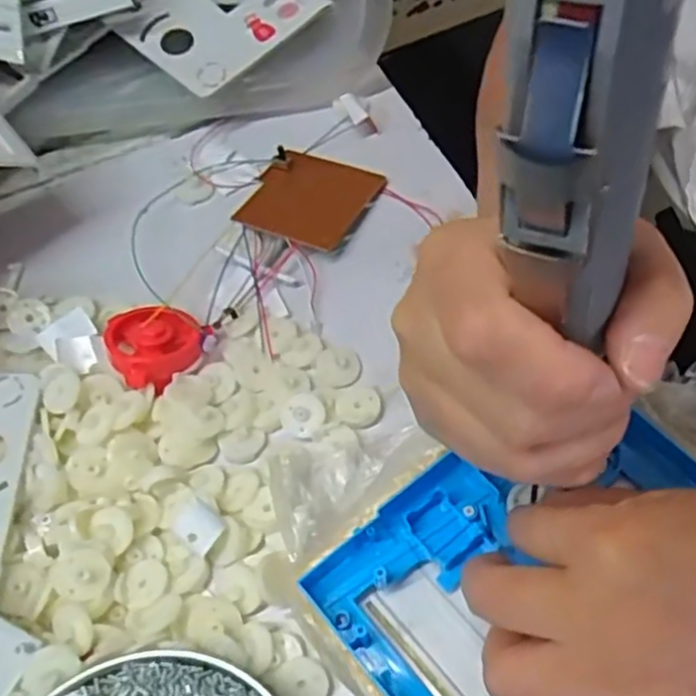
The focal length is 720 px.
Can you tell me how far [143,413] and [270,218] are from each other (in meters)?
0.143

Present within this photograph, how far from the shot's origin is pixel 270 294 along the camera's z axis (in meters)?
0.426

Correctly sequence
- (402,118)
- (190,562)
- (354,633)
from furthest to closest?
(402,118)
(190,562)
(354,633)

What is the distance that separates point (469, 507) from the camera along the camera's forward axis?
299 millimetres

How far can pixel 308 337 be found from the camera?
0.406 meters

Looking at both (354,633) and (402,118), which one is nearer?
(354,633)

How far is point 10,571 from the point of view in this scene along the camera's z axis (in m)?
0.351

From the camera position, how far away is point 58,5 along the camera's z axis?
1.577 feet

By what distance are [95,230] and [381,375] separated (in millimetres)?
220

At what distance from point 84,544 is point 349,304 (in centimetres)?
18.3

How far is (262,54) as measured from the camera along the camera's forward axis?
0.482 metres

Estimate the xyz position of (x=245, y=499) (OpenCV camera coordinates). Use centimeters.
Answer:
(-4.7, 7.6, 35.5)

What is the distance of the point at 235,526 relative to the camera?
34.5cm

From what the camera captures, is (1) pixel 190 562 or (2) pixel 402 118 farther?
(2) pixel 402 118

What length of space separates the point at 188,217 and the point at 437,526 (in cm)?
27.0

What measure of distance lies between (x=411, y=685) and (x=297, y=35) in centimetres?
39.6

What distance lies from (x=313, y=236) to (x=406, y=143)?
94 mm

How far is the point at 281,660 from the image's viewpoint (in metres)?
0.311

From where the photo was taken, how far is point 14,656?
1.038 ft

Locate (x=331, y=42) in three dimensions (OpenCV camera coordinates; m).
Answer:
(-0.006, -0.194, 0.489)

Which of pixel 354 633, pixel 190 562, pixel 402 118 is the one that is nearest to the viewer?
pixel 354 633

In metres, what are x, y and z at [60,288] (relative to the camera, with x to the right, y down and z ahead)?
(-0.165, -0.032, 0.459)
